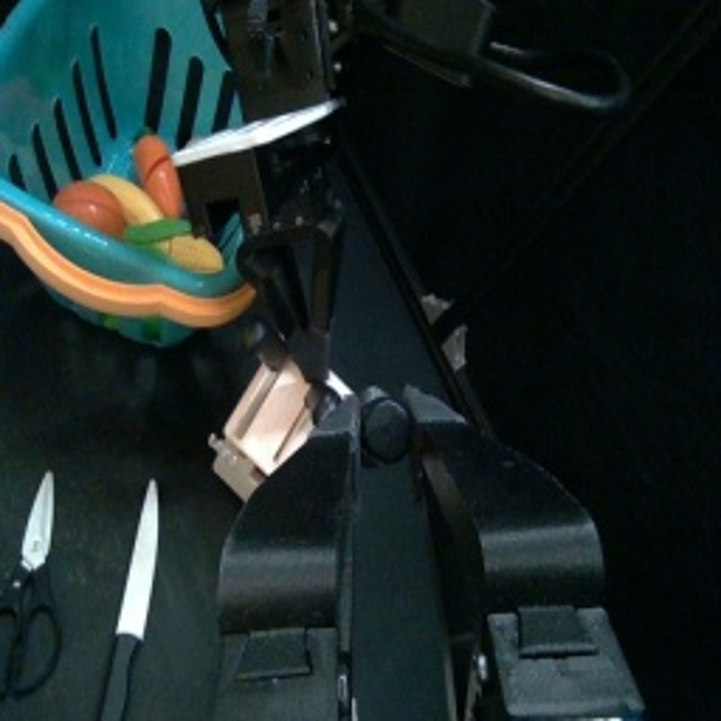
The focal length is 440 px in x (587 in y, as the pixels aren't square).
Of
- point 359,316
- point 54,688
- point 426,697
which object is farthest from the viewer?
point 359,316

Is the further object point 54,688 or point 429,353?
point 429,353

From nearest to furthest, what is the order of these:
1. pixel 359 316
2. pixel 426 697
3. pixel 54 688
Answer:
1. pixel 54 688
2. pixel 426 697
3. pixel 359 316

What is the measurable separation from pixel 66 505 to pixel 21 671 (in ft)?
0.251

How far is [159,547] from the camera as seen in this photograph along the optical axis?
318mm

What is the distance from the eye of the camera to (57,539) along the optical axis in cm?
29.5

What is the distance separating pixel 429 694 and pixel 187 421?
0.846 feet

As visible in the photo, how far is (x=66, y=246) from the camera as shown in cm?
25.7

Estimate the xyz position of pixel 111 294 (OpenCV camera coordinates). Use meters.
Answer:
(-0.149, -0.030, 0.264)

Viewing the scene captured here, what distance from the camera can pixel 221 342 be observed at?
0.401 metres

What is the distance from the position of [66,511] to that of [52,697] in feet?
0.280

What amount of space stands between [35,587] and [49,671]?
4.1cm

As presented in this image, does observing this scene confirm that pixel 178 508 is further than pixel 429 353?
No

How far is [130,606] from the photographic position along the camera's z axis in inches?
11.66

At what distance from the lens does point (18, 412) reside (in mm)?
313

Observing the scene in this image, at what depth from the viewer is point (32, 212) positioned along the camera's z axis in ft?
0.813

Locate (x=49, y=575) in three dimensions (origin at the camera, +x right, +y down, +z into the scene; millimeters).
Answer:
(-203, 105, 286)

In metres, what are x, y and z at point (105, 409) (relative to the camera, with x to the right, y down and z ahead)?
(-0.196, 0.028, 0.338)

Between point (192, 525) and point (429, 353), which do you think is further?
point (429, 353)

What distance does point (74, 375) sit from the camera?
0.338 m

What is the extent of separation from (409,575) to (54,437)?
0.953ft

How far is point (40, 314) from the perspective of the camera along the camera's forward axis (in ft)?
1.126

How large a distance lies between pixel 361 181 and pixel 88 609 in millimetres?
420
